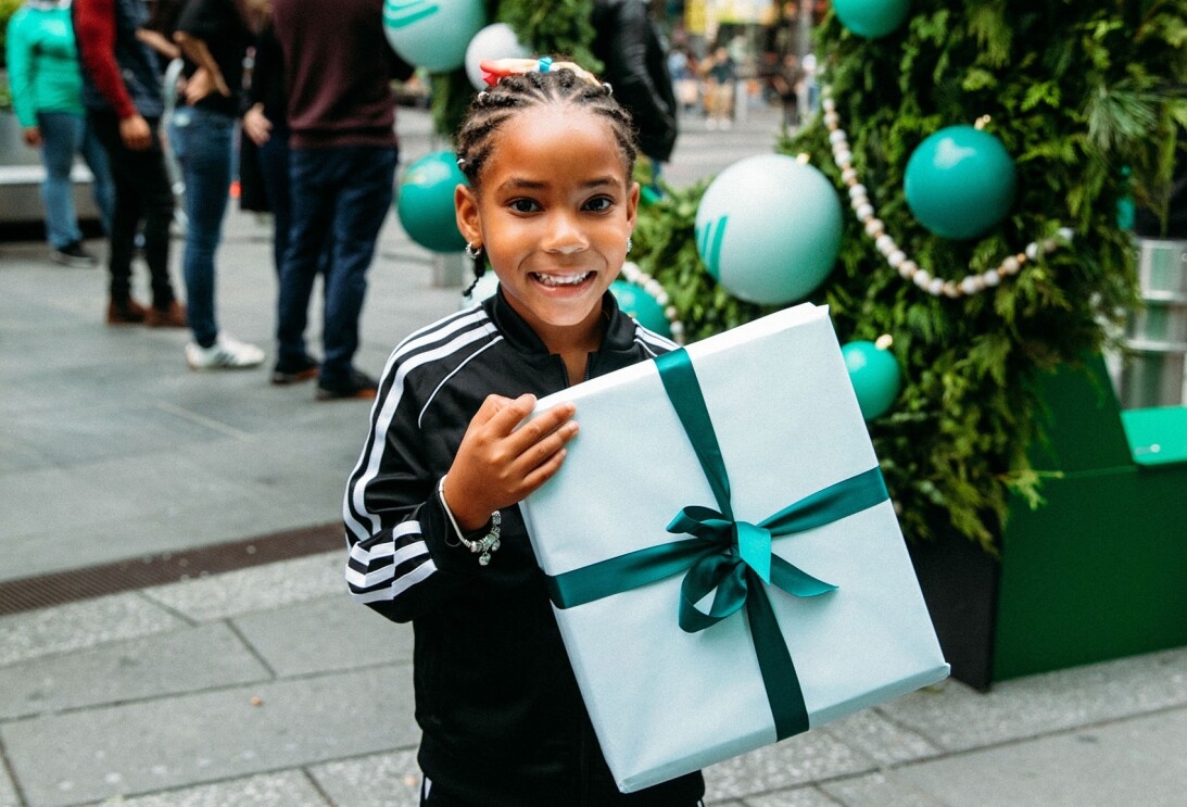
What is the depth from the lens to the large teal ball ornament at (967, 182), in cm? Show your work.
Edge pixels: (959, 125), (959, 240)
True span across the view ≈ 26.1 cm
Span in the image = 240 − 125 = 115 px
Focal length ≈ 1370 px
Distance from the camera = focal length × true span ÷ span in the image = 1370 × 26.1 ÷ 115 = 310.9 cm
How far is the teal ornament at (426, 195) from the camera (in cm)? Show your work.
Edge pixels: (433, 151), (435, 253)
True span across the view ≈ 32.7 cm
Span in the image = √((435 − 433)² + (253 − 151)²) = 102 px
Distance from the camera = focal length × true span ÷ span in the image = 1370 × 32.7 ÷ 102 = 439.2 cm
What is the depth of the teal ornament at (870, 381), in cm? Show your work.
Edge pixels: (853, 341), (880, 417)
True span across the view ≈ 19.4 cm
Span in the image = √((880 − 853)² + (417 − 341)²) = 81 px
Distance from the camera = focal length × true span ÷ span in the image = 1370 × 19.4 ÷ 81 = 328.1 cm
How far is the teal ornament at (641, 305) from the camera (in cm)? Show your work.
Edge pixels: (610, 286), (672, 335)
True span across the view ≈ 21.7 cm
Span in the image = √((672 − 610)² + (335 − 286)²) = 79 px
Distance from the camera = focal length × true span ÷ span in the image = 1370 × 21.7 ÷ 79 = 376.3 cm
